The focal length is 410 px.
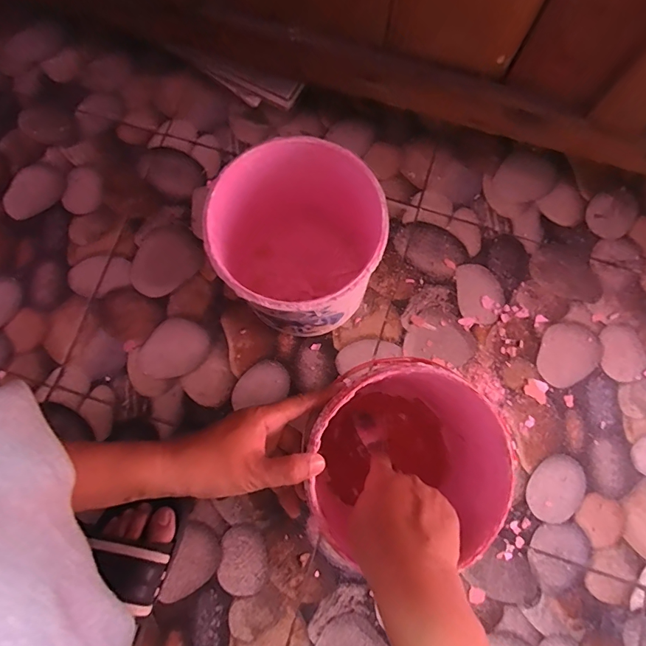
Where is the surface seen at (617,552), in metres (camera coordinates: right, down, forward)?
(0.367, 0.286, 0.516)

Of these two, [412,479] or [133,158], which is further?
[133,158]

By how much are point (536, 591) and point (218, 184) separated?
599mm

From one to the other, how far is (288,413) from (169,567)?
0.313 meters

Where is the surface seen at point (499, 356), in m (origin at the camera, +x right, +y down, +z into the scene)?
(0.240, 0.046, 0.562)

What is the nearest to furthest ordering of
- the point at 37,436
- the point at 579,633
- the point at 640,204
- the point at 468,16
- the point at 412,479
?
1. the point at 37,436
2. the point at 412,479
3. the point at 468,16
4. the point at 579,633
5. the point at 640,204

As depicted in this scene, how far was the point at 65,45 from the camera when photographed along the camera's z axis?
64.9 cm

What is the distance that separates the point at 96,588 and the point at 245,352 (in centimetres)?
33.0

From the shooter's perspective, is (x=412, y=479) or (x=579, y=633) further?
(x=579, y=633)

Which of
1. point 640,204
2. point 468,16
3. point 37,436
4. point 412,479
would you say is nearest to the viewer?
point 37,436

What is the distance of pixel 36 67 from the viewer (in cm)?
66.3

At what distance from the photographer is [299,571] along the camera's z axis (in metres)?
0.513

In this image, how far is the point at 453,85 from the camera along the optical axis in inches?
19.21

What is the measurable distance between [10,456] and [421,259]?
0.506m

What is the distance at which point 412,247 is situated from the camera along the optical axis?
1.946 ft

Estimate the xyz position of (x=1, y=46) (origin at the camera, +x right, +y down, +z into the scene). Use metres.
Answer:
(-0.514, -0.444, 0.663)

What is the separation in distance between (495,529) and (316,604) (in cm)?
28.1

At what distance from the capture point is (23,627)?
0.642ft

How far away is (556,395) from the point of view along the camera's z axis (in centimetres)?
55.2

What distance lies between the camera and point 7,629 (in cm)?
18.9

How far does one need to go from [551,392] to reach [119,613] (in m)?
0.530

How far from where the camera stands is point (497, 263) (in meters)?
0.586

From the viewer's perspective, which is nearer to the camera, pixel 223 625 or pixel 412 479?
pixel 412 479
